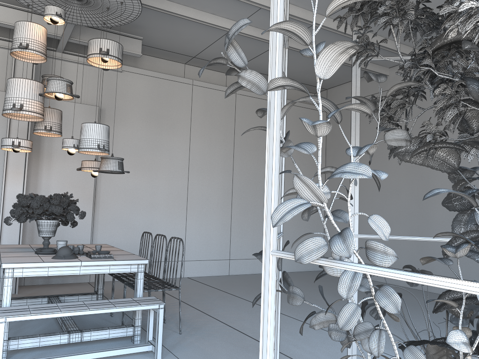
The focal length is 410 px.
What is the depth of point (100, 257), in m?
3.982
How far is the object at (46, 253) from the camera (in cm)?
415.9
